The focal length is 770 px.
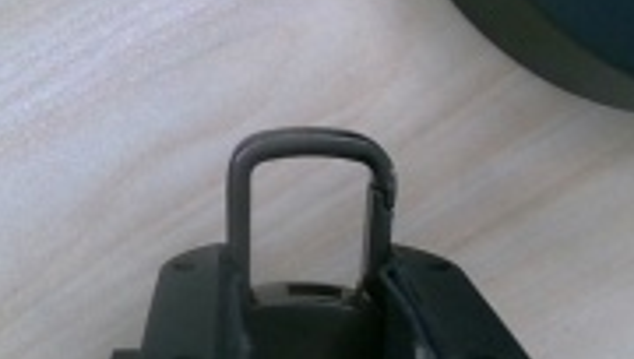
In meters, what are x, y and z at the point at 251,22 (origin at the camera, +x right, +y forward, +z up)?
(-0.015, 0.171, 0.034)

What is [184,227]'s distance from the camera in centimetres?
17.1

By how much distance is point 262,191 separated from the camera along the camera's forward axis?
173mm

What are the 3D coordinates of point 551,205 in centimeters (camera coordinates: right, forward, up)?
(5.3, 18.4, -0.7)

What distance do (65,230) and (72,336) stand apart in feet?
0.080

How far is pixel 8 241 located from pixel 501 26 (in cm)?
11.6

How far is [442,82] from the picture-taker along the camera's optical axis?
0.179 metres

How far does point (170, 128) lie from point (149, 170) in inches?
0.41

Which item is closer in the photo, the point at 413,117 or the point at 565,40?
the point at 565,40

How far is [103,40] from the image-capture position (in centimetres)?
16.6

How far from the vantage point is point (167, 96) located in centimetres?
16.9

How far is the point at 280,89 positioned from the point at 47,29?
52 millimetres

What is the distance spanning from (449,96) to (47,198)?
9.3 cm

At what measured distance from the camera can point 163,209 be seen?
170 millimetres

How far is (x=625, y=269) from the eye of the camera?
0.187 meters

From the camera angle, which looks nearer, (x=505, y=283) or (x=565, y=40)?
(x=565, y=40)

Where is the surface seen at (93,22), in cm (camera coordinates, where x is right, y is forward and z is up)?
(-4.9, 16.6, 3.4)

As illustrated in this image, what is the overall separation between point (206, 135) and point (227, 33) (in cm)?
2.3

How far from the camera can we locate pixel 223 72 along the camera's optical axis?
17.1 cm

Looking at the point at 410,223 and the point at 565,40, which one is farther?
the point at 410,223

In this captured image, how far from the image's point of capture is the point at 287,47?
17.3 centimetres
